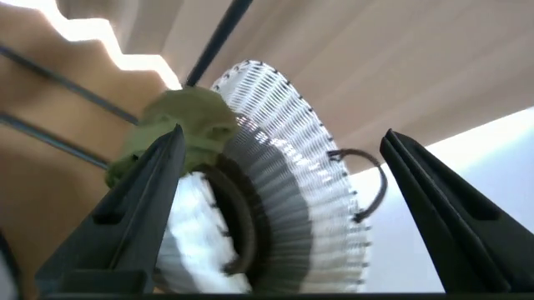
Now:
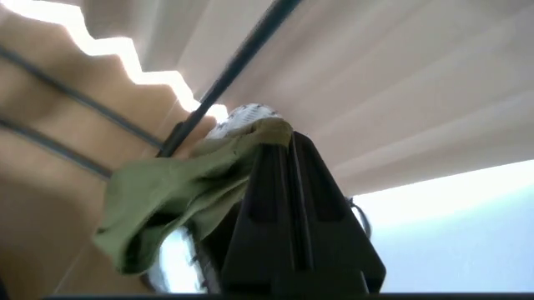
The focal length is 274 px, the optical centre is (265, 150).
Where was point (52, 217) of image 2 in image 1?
[43, 210]
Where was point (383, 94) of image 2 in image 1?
[374, 58]
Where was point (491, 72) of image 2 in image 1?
[474, 23]
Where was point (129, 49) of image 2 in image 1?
[114, 33]
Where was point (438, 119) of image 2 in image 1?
[427, 80]
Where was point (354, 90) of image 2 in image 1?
[346, 56]
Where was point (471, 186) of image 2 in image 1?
[462, 145]
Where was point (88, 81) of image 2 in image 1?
[71, 66]
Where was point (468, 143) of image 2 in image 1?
[456, 103]
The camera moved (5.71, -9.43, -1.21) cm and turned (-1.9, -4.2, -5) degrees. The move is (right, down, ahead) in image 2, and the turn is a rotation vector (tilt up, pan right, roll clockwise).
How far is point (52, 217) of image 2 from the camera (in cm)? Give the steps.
Same point in image 1: (43, 210)
Lens distortion: small
Corrected for the turn = (43, 210) rotated by (1.9, 4.2, 5) degrees = (72, 180)
Shift in y = 180 − 217 = -37 px
Pixels from centre = 180 − 150 = 30 px
Depth = (focal length × move down − pixels from centre × move ahead) / shift = (274 × (-9.43) − 30 × (-1.21)) / (-37) = (-2583.82 − (-36.3)) / (-37) = -2547.52 / (-37) = 68.9 cm
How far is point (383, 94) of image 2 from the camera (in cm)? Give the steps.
Same point in image 1: (374, 58)
Lens distortion: small
Corrected for the turn = (374, 58) rotated by (1.9, 4.2, 5) degrees = (408, 56)
Shift in y = 56 − 94 = -38 px
Pixels from centre = 56 − 150 = -94 px
Depth = (focal length × move down − pixels from centre × move ahead) / shift = (274 × (-9.43) − (-94) × (-1.21)) / (-38) = (-2583.82 − 113.74) / (-38) = -2697.56 / (-38) = 71.0 cm
